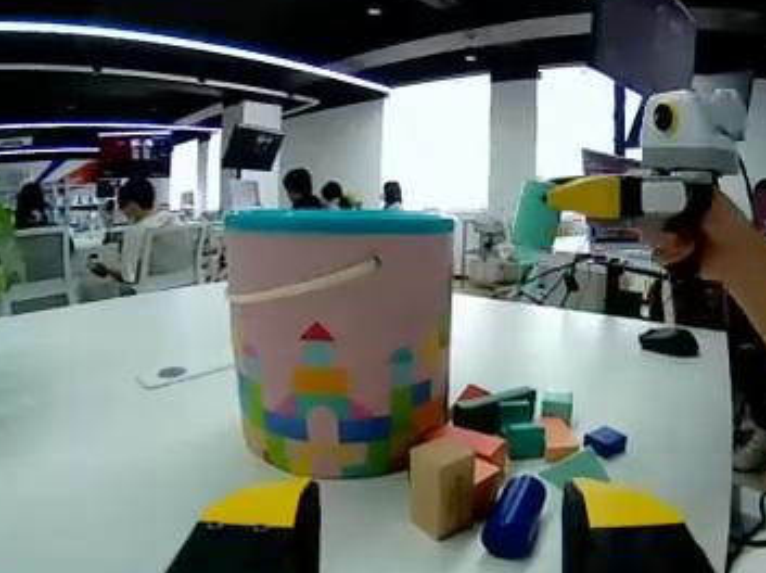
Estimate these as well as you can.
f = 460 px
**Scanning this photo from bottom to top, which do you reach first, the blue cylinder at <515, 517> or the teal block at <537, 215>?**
the blue cylinder

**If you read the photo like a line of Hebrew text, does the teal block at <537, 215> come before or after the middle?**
before

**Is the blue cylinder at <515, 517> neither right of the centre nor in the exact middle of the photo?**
no

